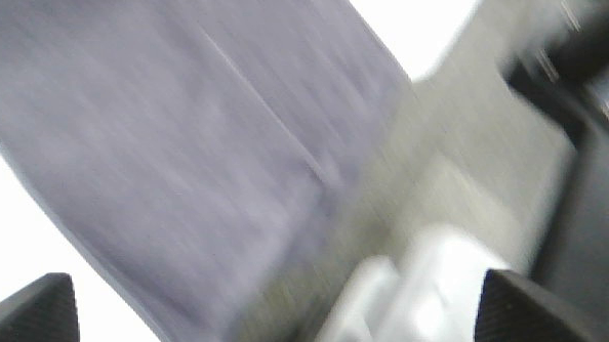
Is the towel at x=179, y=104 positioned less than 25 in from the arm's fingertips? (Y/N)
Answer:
Y
